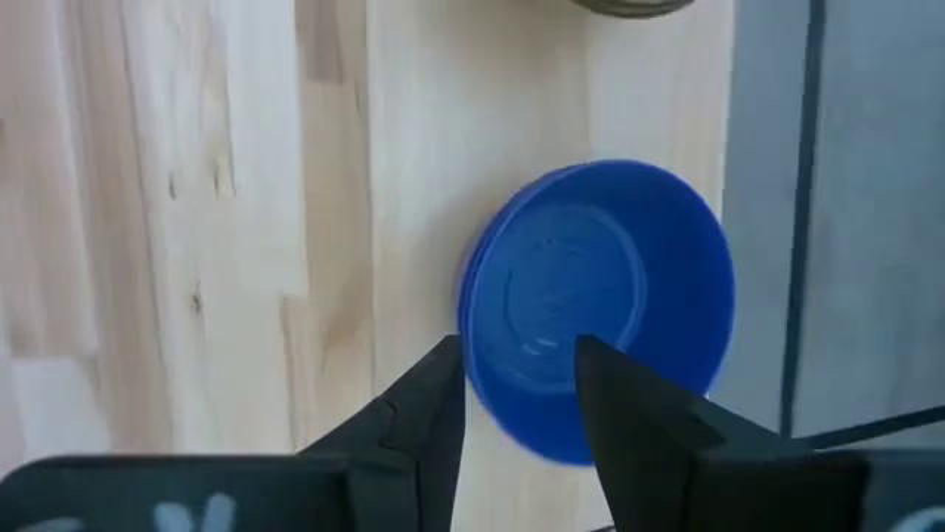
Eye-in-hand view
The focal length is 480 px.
Operator: How far ahead of your fingertips is the blue bowl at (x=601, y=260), counting only the way the gripper faces? No need to be exact.
Robot: The forward offset of the blue bowl from the gripper's fingertips along the approach axis is 5 inches.
Operator: Is the blue bowl to your left, gripper-wise?
Robot: no
